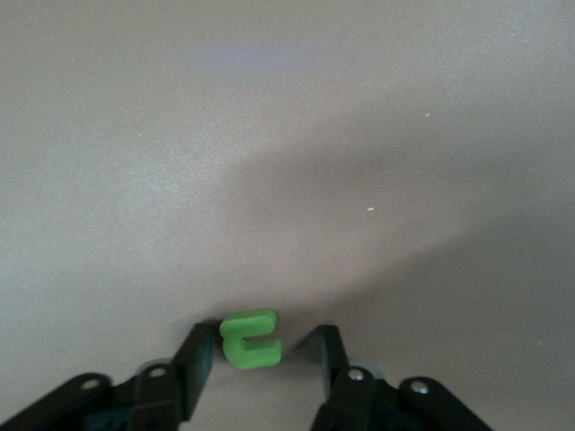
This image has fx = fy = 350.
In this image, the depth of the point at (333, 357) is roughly 13 cm.
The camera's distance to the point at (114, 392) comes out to 11 cm.
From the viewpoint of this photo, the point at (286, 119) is 14 cm away.
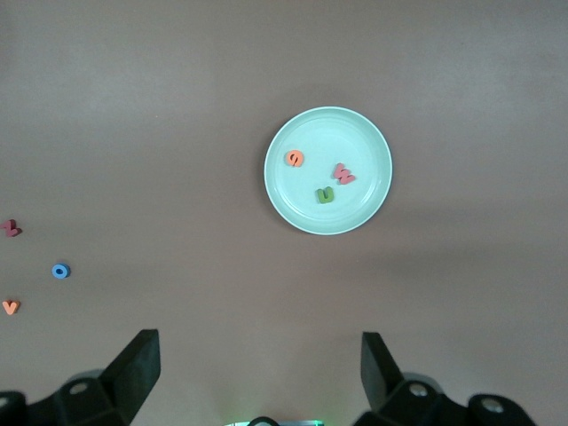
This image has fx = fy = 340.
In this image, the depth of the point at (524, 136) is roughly 55 cm.
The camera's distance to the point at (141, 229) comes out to 57 cm.
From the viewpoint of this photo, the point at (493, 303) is 61 cm away.
